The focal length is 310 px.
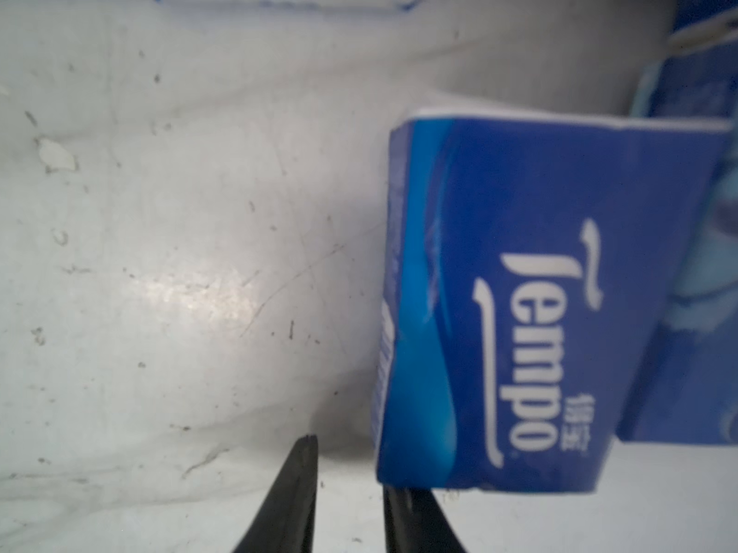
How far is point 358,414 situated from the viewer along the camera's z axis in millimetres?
97

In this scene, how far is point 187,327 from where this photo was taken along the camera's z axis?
8.4cm

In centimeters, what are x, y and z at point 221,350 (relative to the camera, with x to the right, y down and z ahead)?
(-4.2, 2.0, 8.7)

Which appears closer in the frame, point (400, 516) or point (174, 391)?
point (400, 516)

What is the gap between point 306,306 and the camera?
0.277 feet

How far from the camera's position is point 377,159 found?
2.92 inches

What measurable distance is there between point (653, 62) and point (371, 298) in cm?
8.1

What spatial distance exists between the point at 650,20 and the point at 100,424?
0.173m

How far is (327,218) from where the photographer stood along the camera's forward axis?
7.8 centimetres

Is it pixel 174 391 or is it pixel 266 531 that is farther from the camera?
pixel 174 391

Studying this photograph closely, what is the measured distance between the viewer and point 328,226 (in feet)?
0.256

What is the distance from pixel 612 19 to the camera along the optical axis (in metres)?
0.069

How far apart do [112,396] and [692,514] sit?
0.672 ft

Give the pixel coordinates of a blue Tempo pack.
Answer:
[543, 311]

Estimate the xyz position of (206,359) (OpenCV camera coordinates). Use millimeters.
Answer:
(-47, 22, 87)

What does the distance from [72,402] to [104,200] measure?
0.198ft

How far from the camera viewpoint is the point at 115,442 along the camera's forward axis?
0.307ft
